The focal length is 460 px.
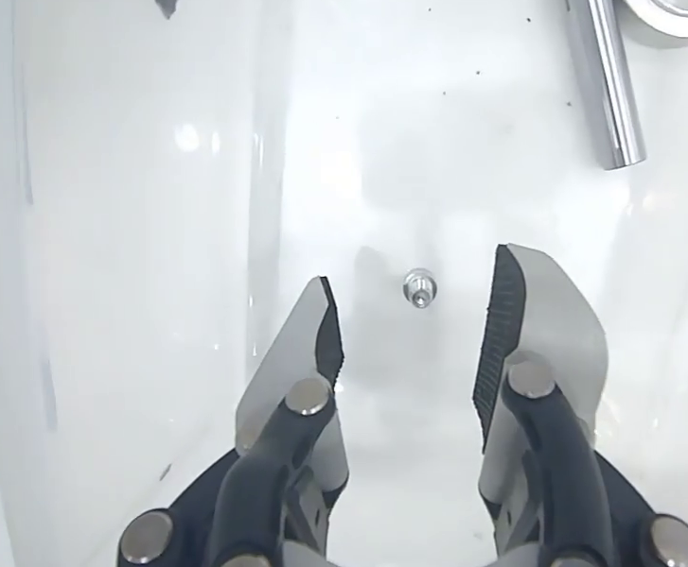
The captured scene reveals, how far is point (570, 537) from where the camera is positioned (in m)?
0.060

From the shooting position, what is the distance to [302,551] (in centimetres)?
6.6

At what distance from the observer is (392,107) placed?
6.19 inches

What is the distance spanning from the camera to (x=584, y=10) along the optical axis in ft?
0.435

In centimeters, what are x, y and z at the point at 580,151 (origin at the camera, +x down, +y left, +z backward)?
(-4.5, -8.3, -14.9)

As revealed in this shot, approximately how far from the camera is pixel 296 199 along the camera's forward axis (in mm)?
171

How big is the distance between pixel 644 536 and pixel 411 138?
0.437 ft

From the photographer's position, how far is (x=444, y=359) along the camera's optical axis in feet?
0.586

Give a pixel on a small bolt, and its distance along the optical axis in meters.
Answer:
(418, 286), 0.173 meters

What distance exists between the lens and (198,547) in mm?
75

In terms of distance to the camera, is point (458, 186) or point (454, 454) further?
point (454, 454)

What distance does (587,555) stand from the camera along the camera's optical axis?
0.058 metres

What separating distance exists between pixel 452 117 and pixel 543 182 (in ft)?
0.134

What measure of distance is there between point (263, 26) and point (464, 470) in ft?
0.611

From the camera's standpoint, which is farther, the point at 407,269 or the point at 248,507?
the point at 407,269

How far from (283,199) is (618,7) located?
5.38 inches

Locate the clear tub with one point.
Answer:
[423, 72]

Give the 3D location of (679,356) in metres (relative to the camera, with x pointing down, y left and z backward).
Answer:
(0.032, -0.133, -0.162)

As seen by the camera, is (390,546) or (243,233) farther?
(390,546)
